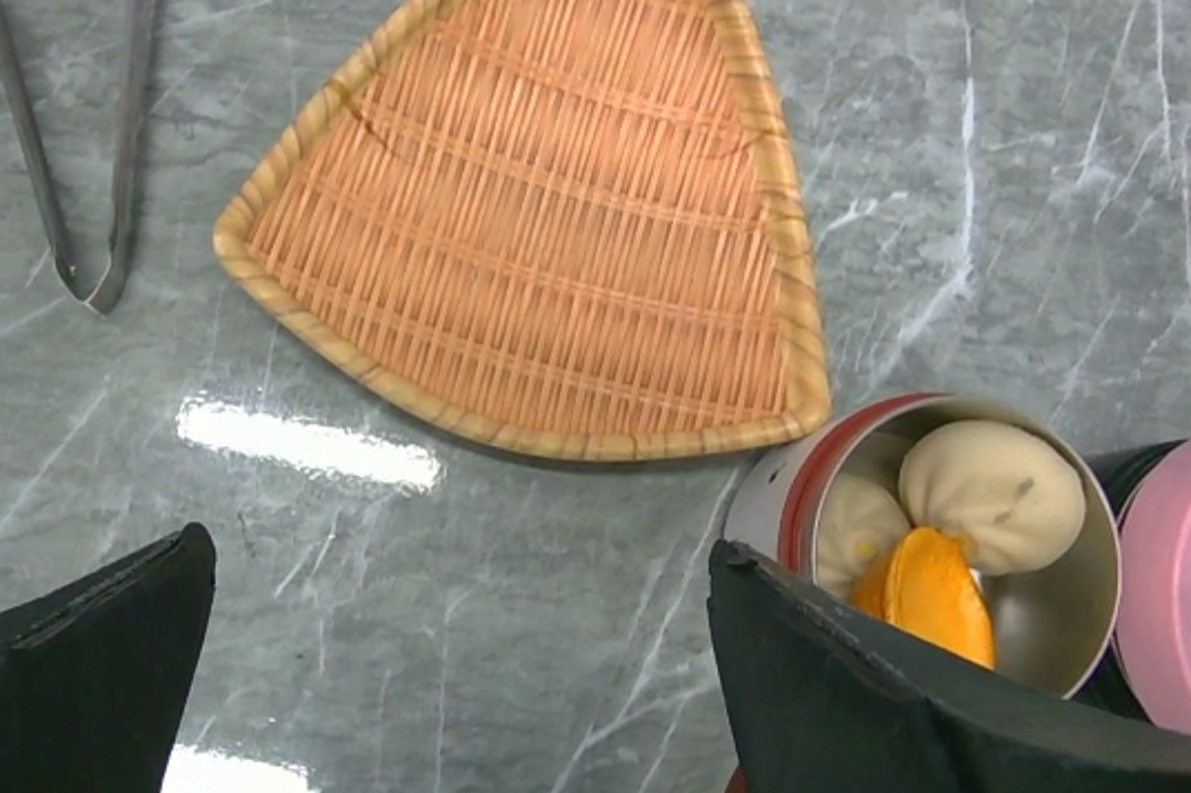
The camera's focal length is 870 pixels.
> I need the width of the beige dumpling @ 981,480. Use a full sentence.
A grasp on the beige dumpling @ 981,480 requires a jaw opening of about 0.058 m.
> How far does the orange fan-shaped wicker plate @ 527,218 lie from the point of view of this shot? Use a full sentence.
The range from the camera to the orange fan-shaped wicker plate @ 527,218 is 0.348 m.
